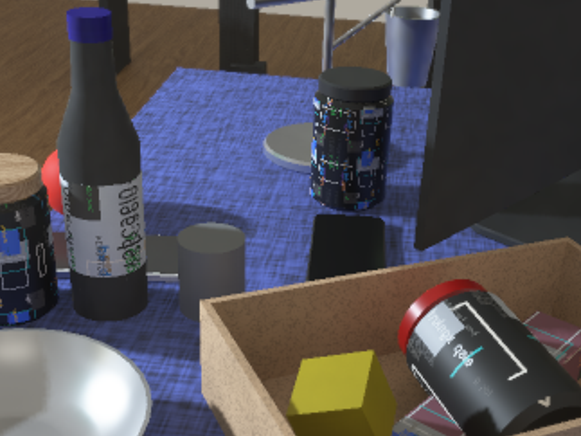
### i need the depth for the jar near 351,137
Reply in plain English.
Around 88.9 cm.

### Measure the straight-line distance from the jar near 351,137 to point 547,388. Reply in plain English.
Roughly 41.1 cm in a straight line.

### in the picture how much farther away the cup near 411,44 is than point 375,339
Reply in plain English.
I'd say 38.6 cm.

### From the camera's viewpoint, is point 547,388 closer in than point 150,278?
yes

### What's the camera's distance to point 29,199? Reply in plain English.
Around 68.7 cm.

### Estimate how far the cup near 411,44 lies from point 279,227 in the physical scene. Reply in plain English.
They're about 31.0 cm apart.

### How far back from the lens is point 342,190? Reply in plain English.
Close to 91.2 cm.

